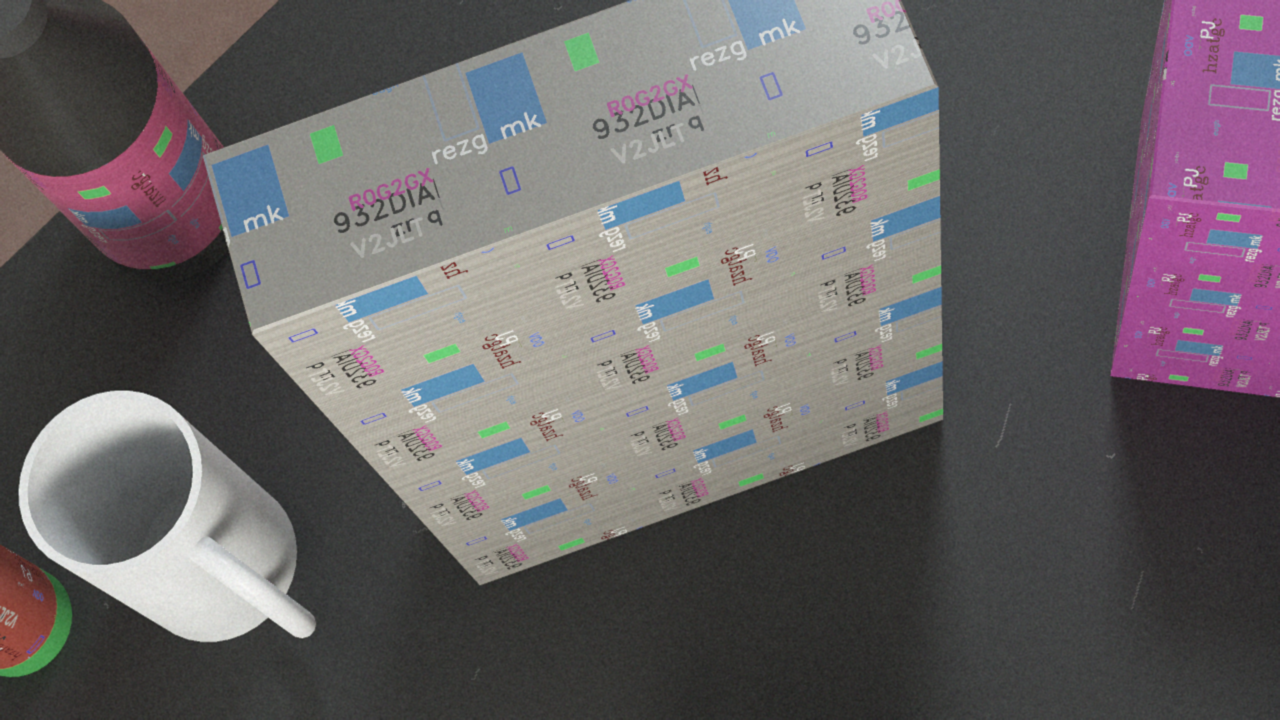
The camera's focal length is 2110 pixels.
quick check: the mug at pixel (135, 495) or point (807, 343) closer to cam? Point (807, 343)
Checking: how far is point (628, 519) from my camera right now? ~78.9 centimetres
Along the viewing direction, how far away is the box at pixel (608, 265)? ~57.5 centimetres
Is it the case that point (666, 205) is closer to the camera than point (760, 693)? Yes
